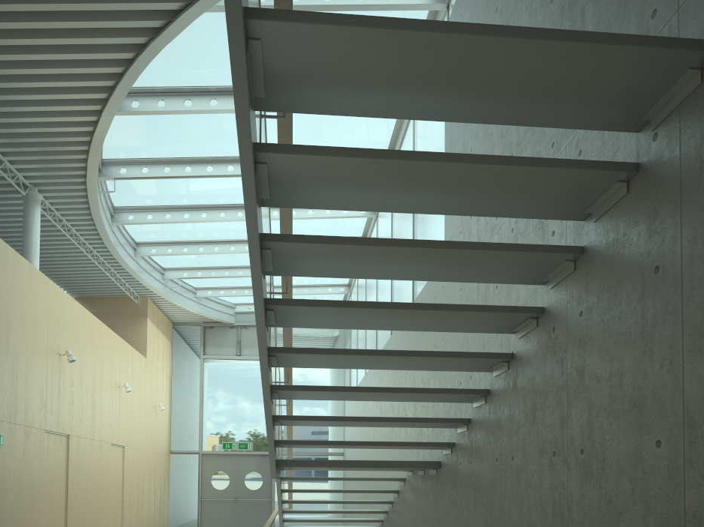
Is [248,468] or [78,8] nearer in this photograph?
[78,8]

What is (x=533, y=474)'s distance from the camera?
11.2 feet

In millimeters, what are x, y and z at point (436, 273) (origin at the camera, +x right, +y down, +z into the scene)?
(437, 54, 3433)

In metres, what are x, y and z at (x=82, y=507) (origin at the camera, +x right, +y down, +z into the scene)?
(-4.28, 3.73, 9.43)

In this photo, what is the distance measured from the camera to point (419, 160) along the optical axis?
106 inches

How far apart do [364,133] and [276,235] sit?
6677 millimetres

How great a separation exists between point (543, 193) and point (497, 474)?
1968 millimetres

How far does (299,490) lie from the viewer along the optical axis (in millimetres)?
7615

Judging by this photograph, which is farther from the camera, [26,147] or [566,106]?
[26,147]

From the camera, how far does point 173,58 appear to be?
7.71 m

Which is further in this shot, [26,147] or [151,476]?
[151,476]

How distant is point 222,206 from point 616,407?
9604 millimetres

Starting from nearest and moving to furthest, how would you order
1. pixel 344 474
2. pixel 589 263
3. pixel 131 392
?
pixel 589 263
pixel 131 392
pixel 344 474

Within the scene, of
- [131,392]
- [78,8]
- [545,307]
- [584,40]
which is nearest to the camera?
[584,40]

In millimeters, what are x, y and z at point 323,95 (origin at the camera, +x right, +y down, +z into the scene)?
(-105, -577, 2584)

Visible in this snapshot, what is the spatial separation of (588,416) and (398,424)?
225cm

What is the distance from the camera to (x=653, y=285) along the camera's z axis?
2505 millimetres

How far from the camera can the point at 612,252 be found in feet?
9.42

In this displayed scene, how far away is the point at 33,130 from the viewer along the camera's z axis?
7.85 metres

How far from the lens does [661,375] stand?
2344 mm

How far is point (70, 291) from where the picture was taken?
14219mm

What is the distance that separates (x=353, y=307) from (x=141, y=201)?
8.47m

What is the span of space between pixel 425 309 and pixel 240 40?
5.67ft
